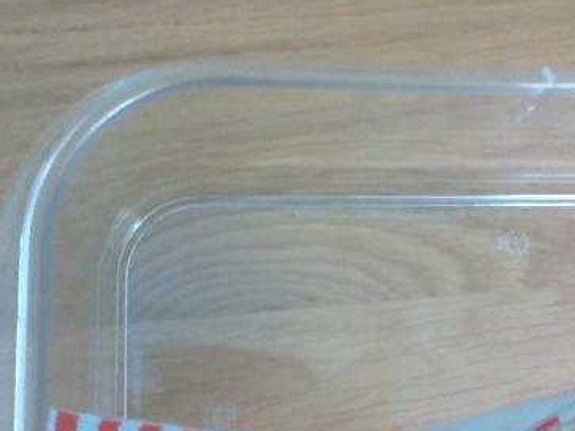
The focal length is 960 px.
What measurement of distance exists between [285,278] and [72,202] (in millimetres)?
63

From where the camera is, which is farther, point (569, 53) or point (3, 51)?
point (569, 53)

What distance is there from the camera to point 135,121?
0.270m

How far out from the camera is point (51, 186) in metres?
0.263

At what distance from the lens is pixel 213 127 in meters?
0.273

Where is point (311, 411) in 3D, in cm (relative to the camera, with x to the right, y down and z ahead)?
(0.7, 5.5, 26.8)

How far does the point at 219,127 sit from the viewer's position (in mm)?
273

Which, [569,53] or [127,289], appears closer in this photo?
[127,289]

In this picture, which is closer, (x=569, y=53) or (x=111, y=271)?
(x=111, y=271)

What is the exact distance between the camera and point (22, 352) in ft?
0.841

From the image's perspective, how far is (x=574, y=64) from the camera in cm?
29.4

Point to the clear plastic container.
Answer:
(26, 335)

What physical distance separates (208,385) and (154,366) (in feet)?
0.052

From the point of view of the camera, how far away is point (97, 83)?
270mm

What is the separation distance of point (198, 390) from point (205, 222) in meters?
0.047

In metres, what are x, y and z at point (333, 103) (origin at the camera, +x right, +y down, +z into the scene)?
(0.013, -0.033, 0.280)

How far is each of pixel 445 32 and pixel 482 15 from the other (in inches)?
0.51

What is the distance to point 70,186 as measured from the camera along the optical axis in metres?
0.264
